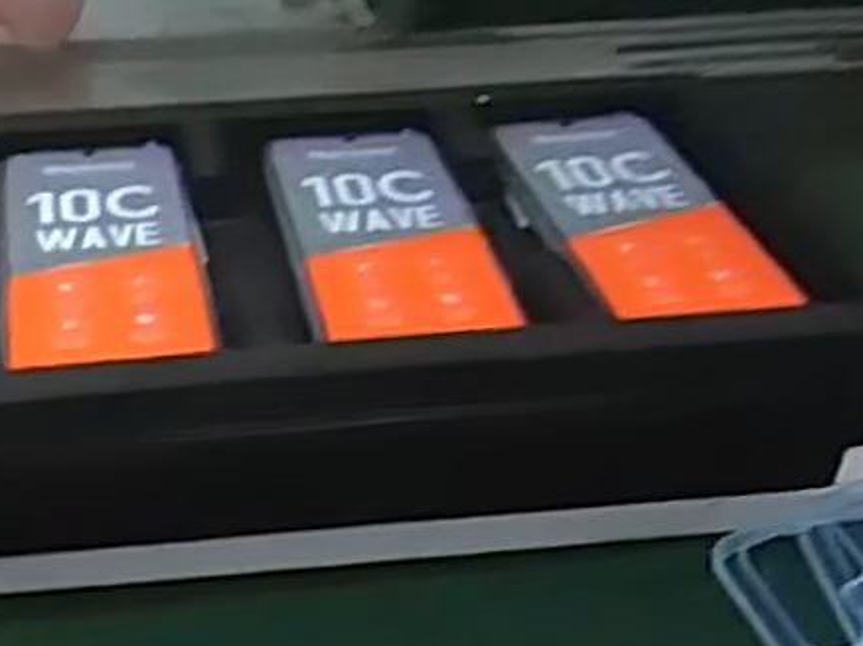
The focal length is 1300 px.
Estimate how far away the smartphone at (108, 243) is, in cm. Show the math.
Edge pixels: (108, 147), (108, 363)
True size across the line of sight ≈ 8.6 cm
Size in the image = 363 - 147 = 216 px
Depth = focal length · true size / size in the image = 1300 · 8.6 / 216 = 51.8 cm
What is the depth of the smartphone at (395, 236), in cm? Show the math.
Edge pixels: (267, 145), (525, 323)
True size across the line of sight ≈ 12.7 cm
Size in the image = √((525 - 267)² + (323 - 145)²) = 313 px
Depth = focal length · true size / size in the image = 1300 · 12.7 / 313 = 52.7 cm
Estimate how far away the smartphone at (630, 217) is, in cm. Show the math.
Edge pixels: (494, 130), (806, 302)
True size across the line of sight ≈ 14.6 cm
Size in the image = √((806 - 494)² + (302 - 130)²) = 356 px
Depth = focal length · true size / size in the image = 1300 · 14.6 / 356 = 53.3 cm
